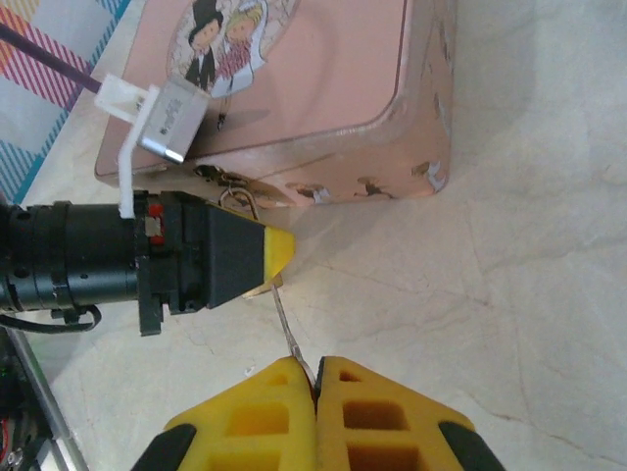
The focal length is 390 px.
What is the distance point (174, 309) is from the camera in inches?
8.41

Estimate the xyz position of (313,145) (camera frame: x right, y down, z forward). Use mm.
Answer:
(2, -43, 184)

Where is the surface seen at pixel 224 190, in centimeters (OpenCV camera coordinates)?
(-5.4, -3.0, 24.9)

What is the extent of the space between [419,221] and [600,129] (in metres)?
0.10

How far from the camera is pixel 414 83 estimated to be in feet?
0.56

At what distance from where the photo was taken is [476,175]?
0.22 metres

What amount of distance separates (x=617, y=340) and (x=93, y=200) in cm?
49.6

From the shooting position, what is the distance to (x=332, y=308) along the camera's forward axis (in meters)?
0.25

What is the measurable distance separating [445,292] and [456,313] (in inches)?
0.49

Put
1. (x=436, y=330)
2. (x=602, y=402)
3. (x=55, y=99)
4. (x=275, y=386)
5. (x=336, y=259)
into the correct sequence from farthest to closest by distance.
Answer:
(x=55, y=99) > (x=336, y=259) > (x=436, y=330) > (x=602, y=402) > (x=275, y=386)

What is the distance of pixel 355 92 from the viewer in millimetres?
173

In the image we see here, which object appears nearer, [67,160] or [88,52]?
[67,160]

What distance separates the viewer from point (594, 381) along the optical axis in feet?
0.55

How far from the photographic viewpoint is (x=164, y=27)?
0.29m

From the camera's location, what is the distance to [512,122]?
0.22 m

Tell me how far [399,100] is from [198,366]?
238mm

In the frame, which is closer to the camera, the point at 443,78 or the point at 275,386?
the point at 275,386

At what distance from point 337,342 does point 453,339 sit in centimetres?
6.9

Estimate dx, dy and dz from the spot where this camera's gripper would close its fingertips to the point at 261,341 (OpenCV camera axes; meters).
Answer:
(-0.035, 0.038, 0.176)

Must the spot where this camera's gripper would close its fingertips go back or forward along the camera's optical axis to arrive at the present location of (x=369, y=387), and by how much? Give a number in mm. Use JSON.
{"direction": "back", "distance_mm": 18}

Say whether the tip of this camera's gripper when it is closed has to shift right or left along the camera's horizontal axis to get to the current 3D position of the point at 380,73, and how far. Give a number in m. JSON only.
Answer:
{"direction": "right", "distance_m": 0.030}

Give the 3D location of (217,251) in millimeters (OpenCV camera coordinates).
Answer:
(-50, 8, 210)

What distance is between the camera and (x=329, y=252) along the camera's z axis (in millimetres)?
259

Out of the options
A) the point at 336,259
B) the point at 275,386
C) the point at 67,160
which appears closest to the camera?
the point at 275,386

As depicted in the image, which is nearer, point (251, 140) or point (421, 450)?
point (421, 450)

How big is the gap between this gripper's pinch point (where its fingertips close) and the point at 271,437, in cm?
3.5
